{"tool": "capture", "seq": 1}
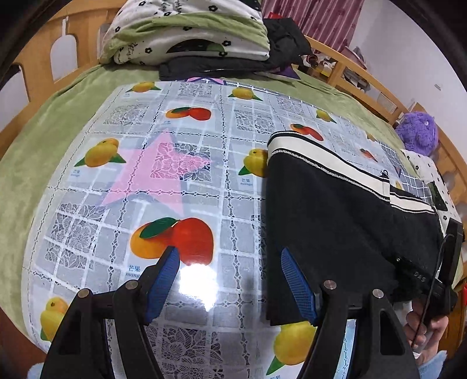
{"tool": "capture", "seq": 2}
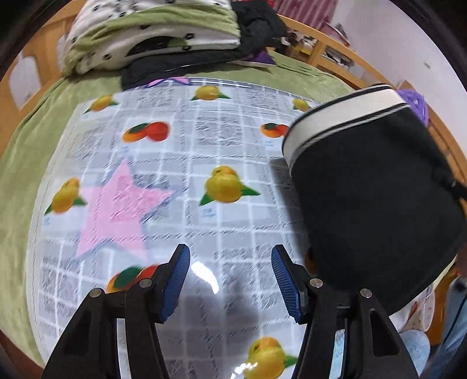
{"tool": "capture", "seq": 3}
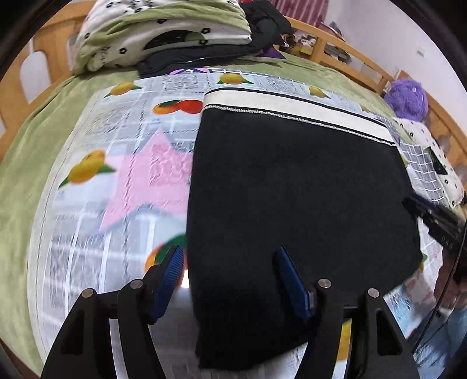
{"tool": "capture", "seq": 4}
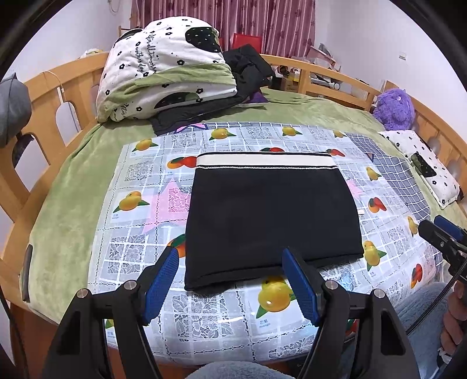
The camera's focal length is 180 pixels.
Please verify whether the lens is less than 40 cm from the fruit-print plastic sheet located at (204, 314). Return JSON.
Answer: {"value": true}
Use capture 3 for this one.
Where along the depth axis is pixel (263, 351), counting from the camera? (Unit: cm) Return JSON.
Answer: {"value_cm": 8.9}
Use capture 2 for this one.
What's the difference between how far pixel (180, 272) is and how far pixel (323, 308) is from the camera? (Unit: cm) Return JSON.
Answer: {"value_cm": 4.0}
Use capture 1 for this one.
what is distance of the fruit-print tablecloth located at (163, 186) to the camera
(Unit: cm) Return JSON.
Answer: {"value_cm": 20.1}
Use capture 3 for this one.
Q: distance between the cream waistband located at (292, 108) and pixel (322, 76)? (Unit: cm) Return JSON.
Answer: {"value_cm": 69.5}
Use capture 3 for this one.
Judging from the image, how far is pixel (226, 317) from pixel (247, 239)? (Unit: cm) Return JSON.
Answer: {"value_cm": 5.8}
